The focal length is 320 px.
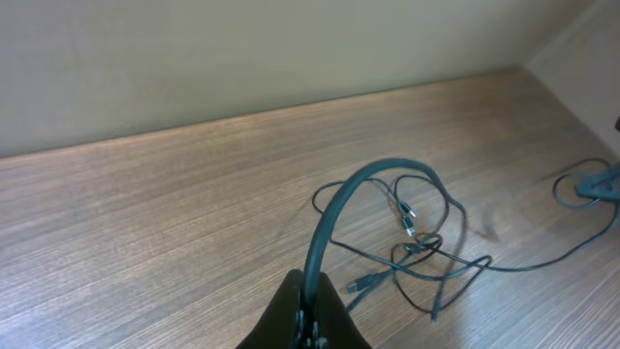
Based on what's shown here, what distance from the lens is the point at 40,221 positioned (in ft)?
1.132

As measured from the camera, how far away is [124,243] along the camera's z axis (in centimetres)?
35.9

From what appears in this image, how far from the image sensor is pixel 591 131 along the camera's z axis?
86.1cm

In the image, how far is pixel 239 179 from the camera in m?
0.449

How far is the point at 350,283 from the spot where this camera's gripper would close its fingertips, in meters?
0.345

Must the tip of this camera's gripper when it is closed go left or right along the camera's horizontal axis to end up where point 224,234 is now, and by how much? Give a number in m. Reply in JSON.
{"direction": "left", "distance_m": 0.109}

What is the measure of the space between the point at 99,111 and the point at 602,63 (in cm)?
113.6

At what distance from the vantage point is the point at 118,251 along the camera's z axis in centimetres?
35.3

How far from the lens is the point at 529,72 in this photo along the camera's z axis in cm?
94.2

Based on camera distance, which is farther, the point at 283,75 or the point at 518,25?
the point at 518,25

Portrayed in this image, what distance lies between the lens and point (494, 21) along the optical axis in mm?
650

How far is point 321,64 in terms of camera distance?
0.510 meters

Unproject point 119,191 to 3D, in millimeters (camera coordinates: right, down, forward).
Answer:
(-238, 20, 389)

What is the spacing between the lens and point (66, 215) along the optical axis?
0.356 m

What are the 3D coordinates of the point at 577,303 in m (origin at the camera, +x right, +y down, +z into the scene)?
(0.448, 0.215, 0.521)

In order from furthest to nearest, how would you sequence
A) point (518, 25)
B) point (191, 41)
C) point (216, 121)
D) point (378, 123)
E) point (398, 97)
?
1. point (518, 25)
2. point (398, 97)
3. point (378, 123)
4. point (216, 121)
5. point (191, 41)

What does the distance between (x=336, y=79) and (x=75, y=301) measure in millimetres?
486

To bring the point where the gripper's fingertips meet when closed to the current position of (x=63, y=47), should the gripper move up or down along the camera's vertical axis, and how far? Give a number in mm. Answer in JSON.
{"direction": "up", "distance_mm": 159}

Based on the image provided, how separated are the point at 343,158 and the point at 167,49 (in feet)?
0.992

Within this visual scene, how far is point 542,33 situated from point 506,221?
57.4 cm

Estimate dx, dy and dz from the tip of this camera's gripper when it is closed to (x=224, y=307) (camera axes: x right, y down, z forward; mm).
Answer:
(-97, 117, 261)

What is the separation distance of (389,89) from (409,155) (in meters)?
0.172

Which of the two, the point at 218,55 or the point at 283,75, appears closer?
the point at 218,55

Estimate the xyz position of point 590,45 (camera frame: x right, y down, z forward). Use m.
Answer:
(0.745, -0.347, 0.827)

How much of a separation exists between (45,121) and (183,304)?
26.7cm

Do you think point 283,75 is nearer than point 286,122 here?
Yes

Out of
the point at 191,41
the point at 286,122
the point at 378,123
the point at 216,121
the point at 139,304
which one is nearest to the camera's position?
the point at 139,304
